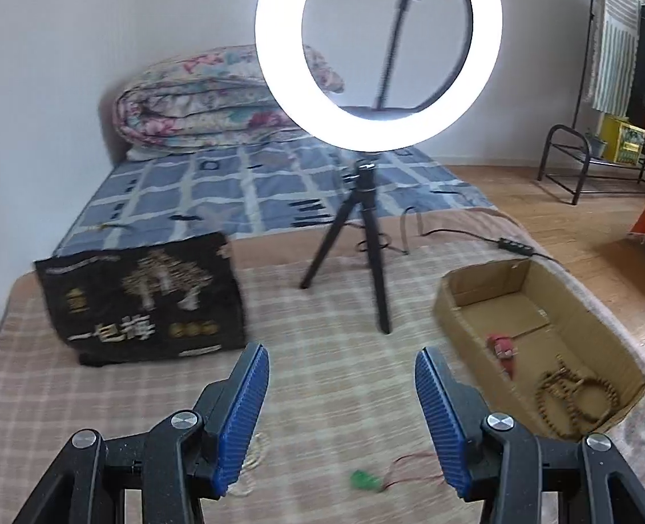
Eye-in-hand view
Estimate the real-world distance between the red watch @ (502, 347) and the tripod @ (367, 224). (in mm)
=> About 202 mm.
Estimate the real-world distance between the surface at (572, 140) and the black printed bag @ (144, 298). (in mm)
=> About 2278 mm.
Estimate the real-world distance between the surface at (87, 391) and the surface at (379, 209). (in mm)
=> About 610 mm.
